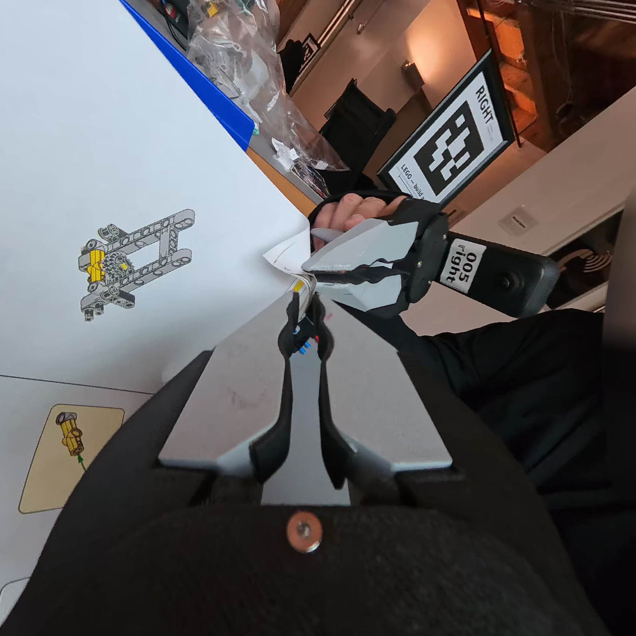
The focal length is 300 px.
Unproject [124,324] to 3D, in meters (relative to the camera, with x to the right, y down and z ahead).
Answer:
(-0.095, 0.004, 0.143)

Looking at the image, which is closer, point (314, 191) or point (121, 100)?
point (121, 100)

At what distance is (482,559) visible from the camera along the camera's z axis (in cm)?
4.7

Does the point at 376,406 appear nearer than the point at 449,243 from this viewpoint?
Yes

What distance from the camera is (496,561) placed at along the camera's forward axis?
0.05 metres

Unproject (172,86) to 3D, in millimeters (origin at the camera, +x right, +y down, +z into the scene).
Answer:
(-52, -81, 105)

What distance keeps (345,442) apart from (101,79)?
13.0 centimetres

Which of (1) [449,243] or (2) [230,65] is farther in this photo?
(2) [230,65]

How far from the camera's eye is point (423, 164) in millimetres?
750

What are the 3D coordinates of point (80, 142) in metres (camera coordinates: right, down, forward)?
(-0.079, -0.058, 0.098)

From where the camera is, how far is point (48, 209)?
10.1cm

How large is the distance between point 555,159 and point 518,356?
10.416 feet

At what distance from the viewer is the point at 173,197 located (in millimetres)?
121

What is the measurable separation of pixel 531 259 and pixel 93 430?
28.5 cm

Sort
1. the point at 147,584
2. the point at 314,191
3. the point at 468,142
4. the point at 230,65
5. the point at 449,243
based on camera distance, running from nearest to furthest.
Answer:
1. the point at 147,584
2. the point at 449,243
3. the point at 230,65
4. the point at 314,191
5. the point at 468,142

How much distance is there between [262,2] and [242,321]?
593 millimetres

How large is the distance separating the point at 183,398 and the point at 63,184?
0.09 meters

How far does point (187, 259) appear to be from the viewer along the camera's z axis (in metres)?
0.14

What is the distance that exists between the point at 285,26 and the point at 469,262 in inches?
148.63

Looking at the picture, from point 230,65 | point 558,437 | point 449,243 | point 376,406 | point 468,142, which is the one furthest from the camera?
point 468,142

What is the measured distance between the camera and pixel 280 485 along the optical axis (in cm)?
21.5

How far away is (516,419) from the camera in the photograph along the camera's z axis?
0.41 meters

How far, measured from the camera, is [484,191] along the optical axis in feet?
16.18
